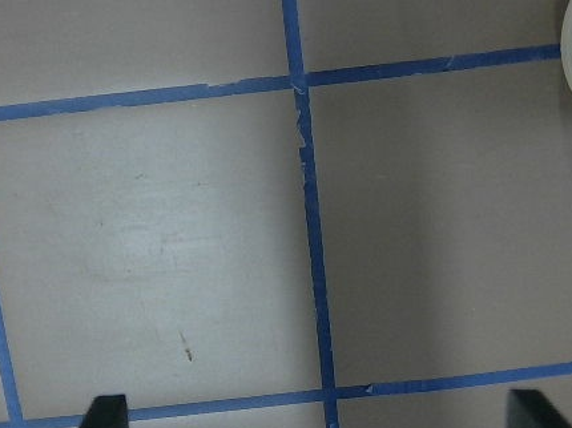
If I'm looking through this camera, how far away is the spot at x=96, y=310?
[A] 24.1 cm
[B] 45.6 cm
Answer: [B]
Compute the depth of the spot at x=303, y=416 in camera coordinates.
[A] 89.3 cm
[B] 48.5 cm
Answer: [B]
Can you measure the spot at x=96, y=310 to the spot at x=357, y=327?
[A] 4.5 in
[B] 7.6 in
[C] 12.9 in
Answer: [B]
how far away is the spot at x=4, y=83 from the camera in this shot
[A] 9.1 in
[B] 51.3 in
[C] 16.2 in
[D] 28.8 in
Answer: [C]
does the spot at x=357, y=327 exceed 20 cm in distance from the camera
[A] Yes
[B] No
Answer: [A]
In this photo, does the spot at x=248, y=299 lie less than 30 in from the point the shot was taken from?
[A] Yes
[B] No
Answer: [A]
